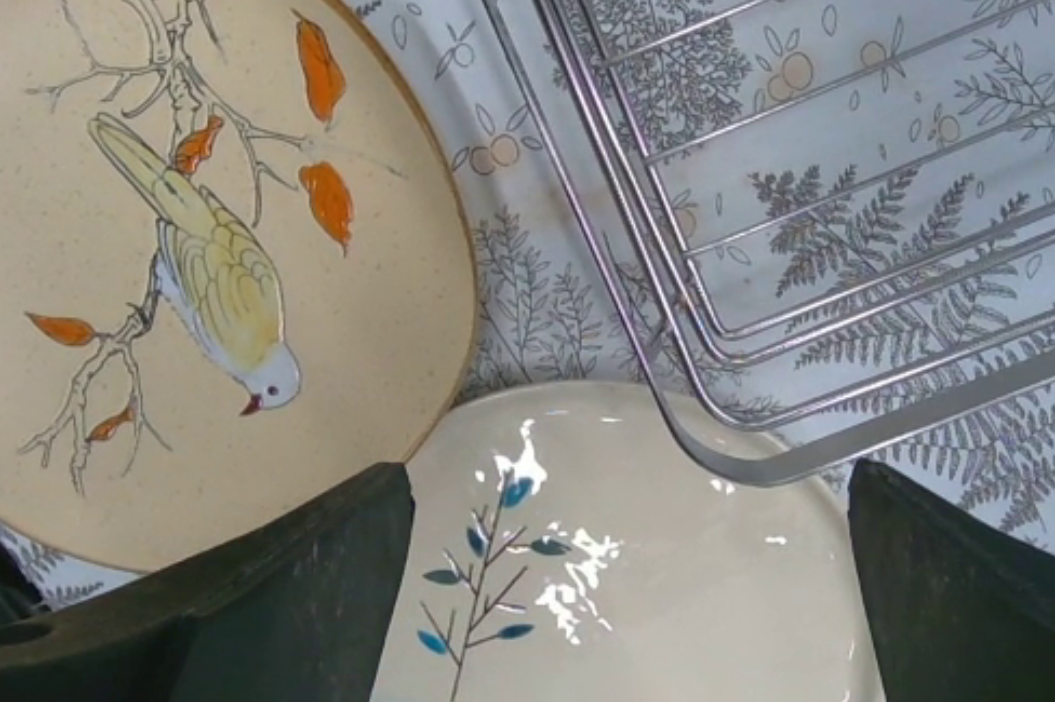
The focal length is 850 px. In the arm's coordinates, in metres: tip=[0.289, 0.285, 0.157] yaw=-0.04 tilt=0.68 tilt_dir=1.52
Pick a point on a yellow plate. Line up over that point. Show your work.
Yellow plate: pixel (210, 303)
Going straight down, the gripper lands at: (633, 348)
Offset right in the picture ≈ -0.137 m
Offset up in the picture ≈ 0.018 m
Picture right, in the arm's axes = (cos(yaw), sin(yaw)) = (cos(-0.04), sin(-0.04)) = (0.999, -0.040)
Picture up, in the arm's axes = (-sin(yaw), cos(yaw)) = (0.040, 0.999)
Move = offset right * picture right + offset up * picture up = -0.137 * (0.999, -0.040) + 0.018 * (0.040, 0.999) = (-0.136, 0.023) m
Goal = tip + move = (0.289, 0.285) + (-0.136, 0.023) = (0.153, 0.308) m
Length of the move = sqrt((-0.136)^2 + 0.023^2) = 0.138 m
Lined up already (within 0.02 m)? 0.138 >= 0.02, so no
